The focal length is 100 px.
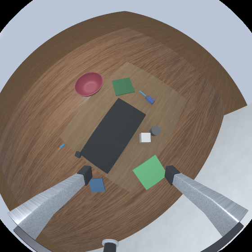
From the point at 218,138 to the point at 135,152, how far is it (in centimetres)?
62.0

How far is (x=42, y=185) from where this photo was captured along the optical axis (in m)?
0.296

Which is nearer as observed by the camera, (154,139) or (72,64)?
(154,139)

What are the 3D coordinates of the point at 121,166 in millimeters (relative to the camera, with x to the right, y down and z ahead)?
(-16, 152, 347)

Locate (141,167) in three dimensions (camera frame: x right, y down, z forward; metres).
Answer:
(0.058, 0.157, 0.341)

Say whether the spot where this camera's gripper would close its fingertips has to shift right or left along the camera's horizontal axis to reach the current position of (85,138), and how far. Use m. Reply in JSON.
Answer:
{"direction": "left", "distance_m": 0.165}

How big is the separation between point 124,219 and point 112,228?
0.088 meters

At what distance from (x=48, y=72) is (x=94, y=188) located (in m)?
0.723

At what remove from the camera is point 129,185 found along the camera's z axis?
0.331 metres

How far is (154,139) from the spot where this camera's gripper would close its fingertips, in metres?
0.283

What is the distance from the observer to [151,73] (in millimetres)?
445

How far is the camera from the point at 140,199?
32.0 centimetres

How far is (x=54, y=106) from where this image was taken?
0.384 metres

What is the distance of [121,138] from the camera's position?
0.339 meters

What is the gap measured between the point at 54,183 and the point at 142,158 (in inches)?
16.58

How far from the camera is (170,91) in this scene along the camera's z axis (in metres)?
0.427

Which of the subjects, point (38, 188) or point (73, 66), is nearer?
point (38, 188)

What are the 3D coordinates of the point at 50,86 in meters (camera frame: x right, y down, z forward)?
(-0.435, -0.229, 0.408)

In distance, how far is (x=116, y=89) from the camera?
0.408m

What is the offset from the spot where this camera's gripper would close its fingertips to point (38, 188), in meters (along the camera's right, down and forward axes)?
(-0.463, 0.268, 0.175)

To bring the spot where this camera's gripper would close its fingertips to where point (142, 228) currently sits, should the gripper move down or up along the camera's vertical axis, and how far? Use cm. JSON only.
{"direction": "down", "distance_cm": 43.1}

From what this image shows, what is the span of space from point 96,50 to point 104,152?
61.1 centimetres

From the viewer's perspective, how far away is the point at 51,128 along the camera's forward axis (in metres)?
0.361

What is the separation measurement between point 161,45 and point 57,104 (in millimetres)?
794
